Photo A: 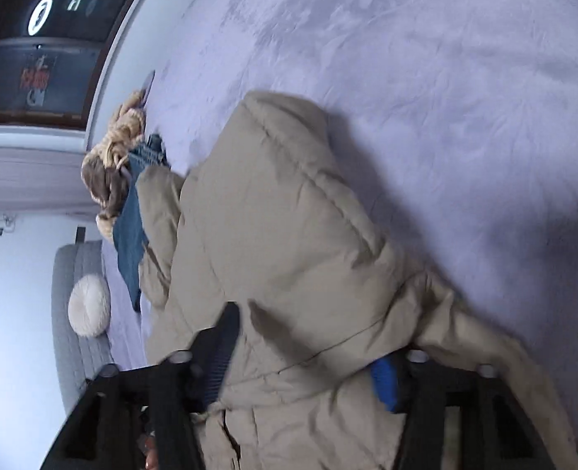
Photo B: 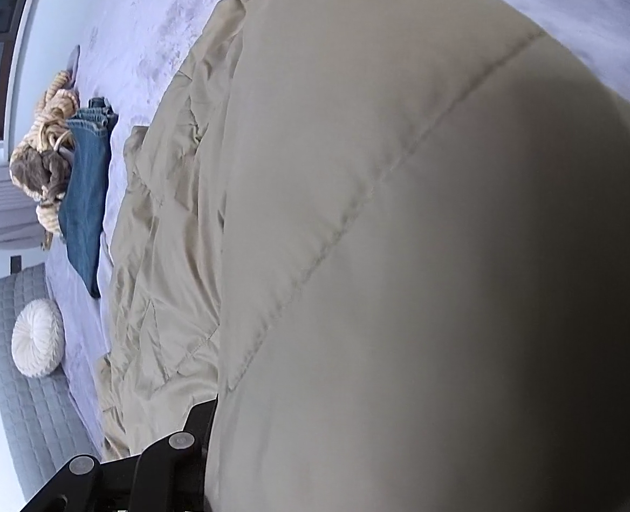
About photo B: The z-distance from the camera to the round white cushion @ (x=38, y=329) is 1.056 meters.
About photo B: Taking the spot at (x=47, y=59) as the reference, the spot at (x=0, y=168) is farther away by 0.199 meters.
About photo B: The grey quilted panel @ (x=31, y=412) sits 0.967 meters from the camera.
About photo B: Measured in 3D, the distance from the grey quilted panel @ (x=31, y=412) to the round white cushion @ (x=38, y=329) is 0.412 meters.
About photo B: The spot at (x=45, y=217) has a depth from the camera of 0.701 meters.
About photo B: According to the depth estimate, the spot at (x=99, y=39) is 0.692 meters from the camera.
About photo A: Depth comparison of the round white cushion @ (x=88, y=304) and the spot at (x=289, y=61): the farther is the round white cushion @ (x=88, y=304).
